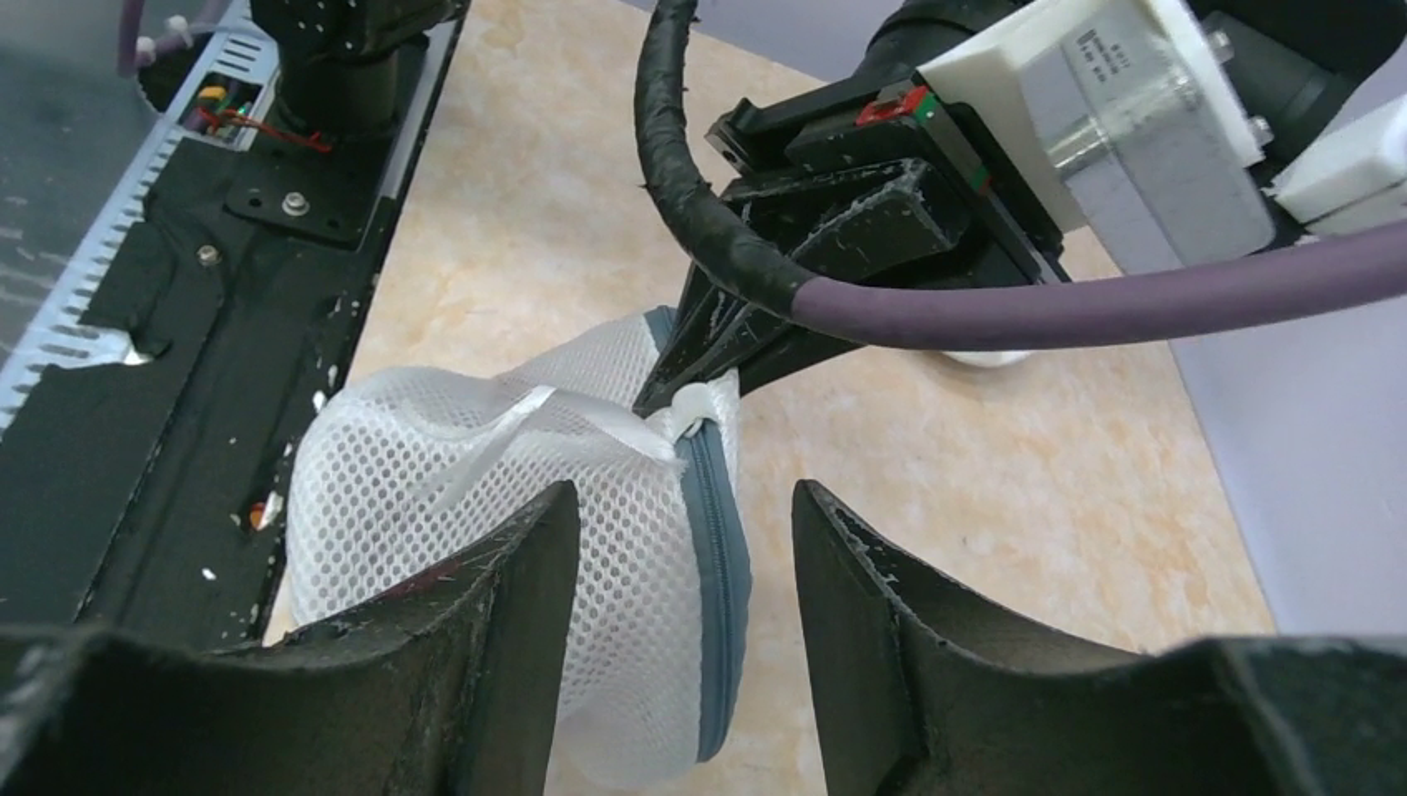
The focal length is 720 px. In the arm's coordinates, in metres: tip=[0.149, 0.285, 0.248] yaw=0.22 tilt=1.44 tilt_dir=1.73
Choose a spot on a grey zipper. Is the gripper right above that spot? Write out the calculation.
Grey zipper: at (720, 543)
Going straight down, the gripper lands at: (607, 576)
Error right in the picture ~ 0.023 m
Error up in the picture ~ 0.006 m
Picture right, in the arm's axes = (cos(yaw), sin(yaw)) = (cos(0.22), sin(0.22)) = (0.976, 0.218)
Picture up, in the arm's axes = (-sin(yaw), cos(yaw)) = (-0.218, 0.976)
Move = error right * picture right + error up * picture up = 0.023 * (0.976, 0.218) + 0.006 * (-0.218, 0.976) = (0.021, 0.011) m
Target = tip + move = (0.149, 0.285) + (0.021, 0.011) = (0.170, 0.296) m
Distance to move = sqrt(0.021**2 + 0.011**2) = 0.024 m
Lined up (within 0.02 m)? 0.024 >= 0.02, so no
